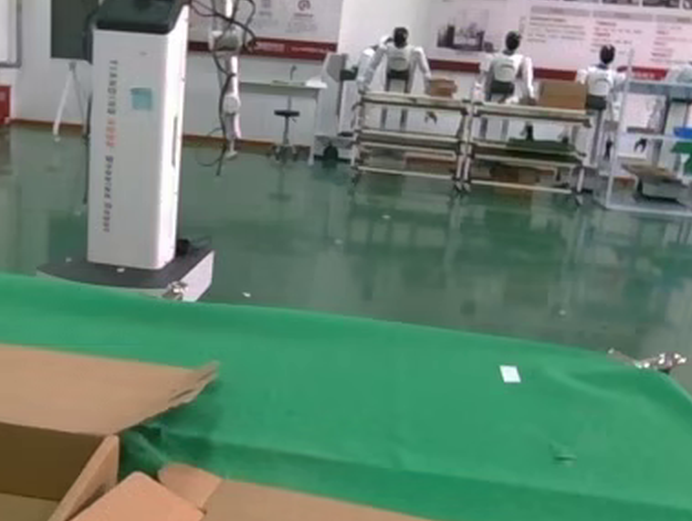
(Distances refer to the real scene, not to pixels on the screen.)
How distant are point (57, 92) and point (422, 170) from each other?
12.104 feet

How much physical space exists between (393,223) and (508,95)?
231.6 cm

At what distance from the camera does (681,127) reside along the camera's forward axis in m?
6.110

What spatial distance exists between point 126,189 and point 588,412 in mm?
2102

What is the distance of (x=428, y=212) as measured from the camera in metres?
5.209

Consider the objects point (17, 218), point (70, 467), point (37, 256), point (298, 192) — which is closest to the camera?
point (70, 467)

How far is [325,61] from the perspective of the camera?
672.4 cm

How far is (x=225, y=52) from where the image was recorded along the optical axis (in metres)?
2.697

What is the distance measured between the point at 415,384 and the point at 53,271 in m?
2.054

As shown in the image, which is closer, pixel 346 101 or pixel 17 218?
pixel 17 218

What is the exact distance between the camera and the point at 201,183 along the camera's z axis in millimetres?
5356

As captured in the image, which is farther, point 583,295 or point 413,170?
point 413,170

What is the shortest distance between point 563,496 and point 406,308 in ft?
9.197

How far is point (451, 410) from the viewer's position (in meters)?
0.625

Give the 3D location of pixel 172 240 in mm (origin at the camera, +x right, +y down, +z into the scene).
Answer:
(-662, -77, 2677)

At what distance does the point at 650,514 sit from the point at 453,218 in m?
4.706

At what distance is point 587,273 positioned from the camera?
4.196 metres

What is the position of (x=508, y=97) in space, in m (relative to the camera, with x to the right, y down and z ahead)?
(1.400, -1.420, 6.464)

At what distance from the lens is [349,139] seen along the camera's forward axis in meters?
6.731

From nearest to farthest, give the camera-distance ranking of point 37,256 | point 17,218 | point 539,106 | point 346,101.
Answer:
point 37,256 < point 17,218 < point 539,106 < point 346,101

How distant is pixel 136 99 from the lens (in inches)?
94.31

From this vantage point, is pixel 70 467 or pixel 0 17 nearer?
pixel 70 467

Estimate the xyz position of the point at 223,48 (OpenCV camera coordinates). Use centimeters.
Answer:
(-46.4, -80.1, 267.4)
